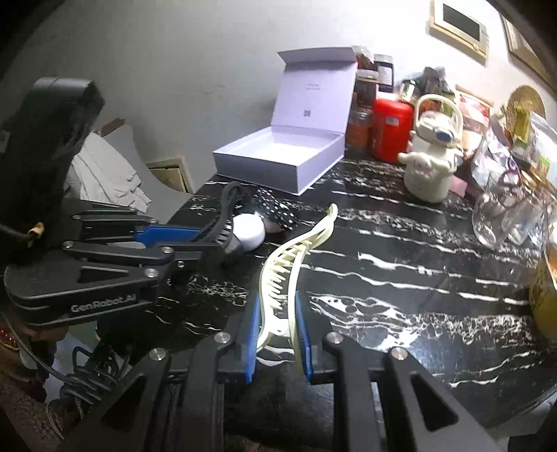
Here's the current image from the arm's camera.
The additional distance from the camera to point (185, 126), beyond point (223, 339), is 28.6 inches.
Between point (330, 224) and point (133, 263), the one more in the foreground is point (133, 263).
The estimated depth of point (372, 323) from the camera is 7.7 inches.
The depth of point (237, 130) minus the depth of point (202, 309) comes out to 21.0 inches.
The real-world distance between point (237, 130) and point (133, 263) is approximately 31.8 inches.
